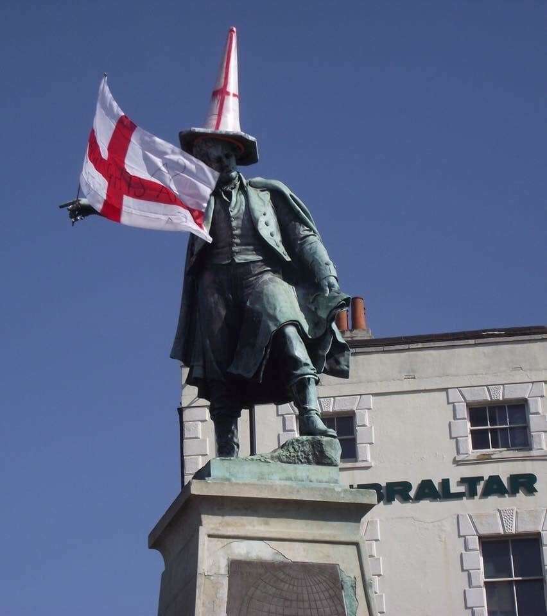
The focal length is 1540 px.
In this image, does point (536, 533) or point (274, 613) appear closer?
point (274, 613)

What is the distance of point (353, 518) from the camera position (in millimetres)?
11477

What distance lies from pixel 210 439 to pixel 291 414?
1.75 m

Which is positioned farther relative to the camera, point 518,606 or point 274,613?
point 518,606

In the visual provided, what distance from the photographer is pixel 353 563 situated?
37.1 feet

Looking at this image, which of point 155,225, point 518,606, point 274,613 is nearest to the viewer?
point 274,613

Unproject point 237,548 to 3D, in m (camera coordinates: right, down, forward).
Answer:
(-0.26, 1.75, 11.13)

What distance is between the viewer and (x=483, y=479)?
30.5m

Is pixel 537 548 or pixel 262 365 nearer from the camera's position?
pixel 262 365

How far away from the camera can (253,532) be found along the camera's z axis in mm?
11203

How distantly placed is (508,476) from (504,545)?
135 centimetres

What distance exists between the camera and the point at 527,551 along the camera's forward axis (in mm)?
29938

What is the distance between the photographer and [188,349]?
41.8ft

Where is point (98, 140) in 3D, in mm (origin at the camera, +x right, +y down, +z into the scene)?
(-1544, -1476, 13555)

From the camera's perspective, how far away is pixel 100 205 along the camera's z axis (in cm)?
1309

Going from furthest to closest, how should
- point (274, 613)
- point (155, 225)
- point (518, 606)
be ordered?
point (518, 606), point (155, 225), point (274, 613)

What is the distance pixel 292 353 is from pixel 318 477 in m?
1.03

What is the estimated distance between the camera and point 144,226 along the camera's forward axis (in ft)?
42.5

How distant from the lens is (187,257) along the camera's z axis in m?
12.9

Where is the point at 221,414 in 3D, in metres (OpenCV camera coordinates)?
(-0.42, 0.86, 12.42)

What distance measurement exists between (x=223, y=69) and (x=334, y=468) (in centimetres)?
390

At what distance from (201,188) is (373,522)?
18.7 metres

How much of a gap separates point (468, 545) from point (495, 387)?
3.30 meters
